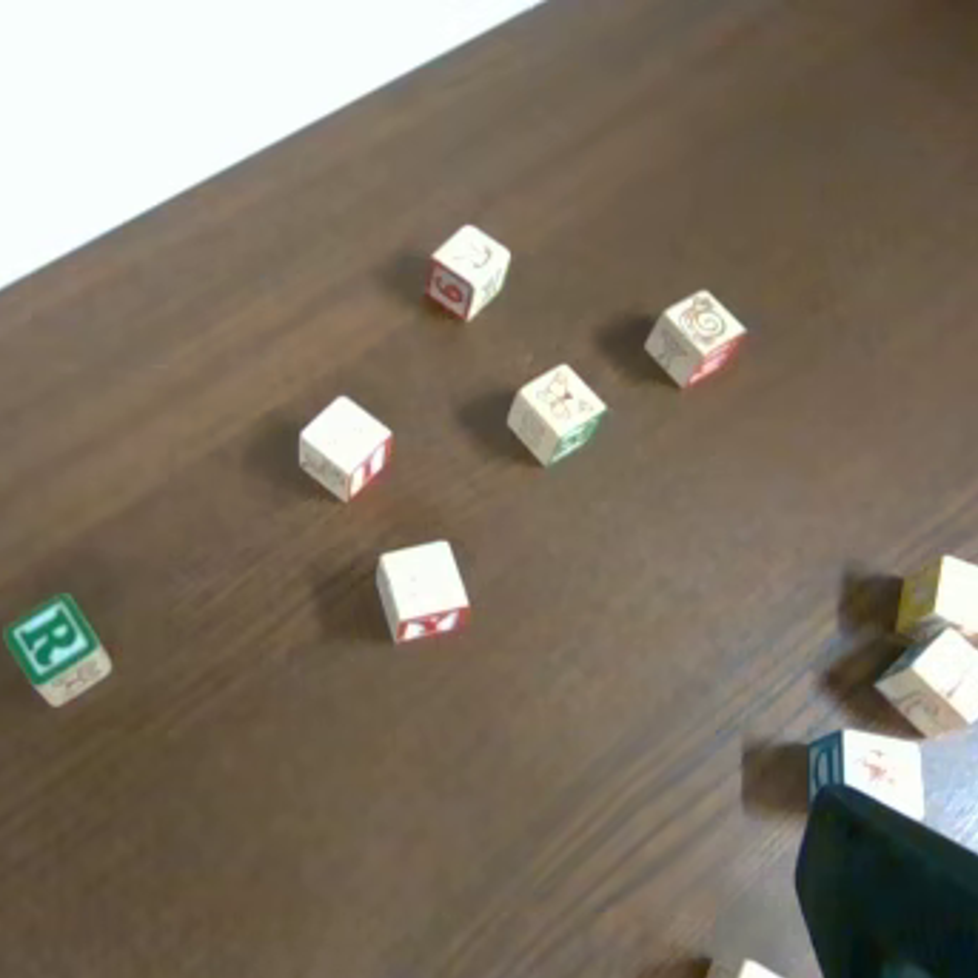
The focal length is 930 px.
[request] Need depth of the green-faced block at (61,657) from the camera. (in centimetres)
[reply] 36.9 centimetres from the camera.
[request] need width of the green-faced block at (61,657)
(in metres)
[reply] I'd put it at 0.030 metres.
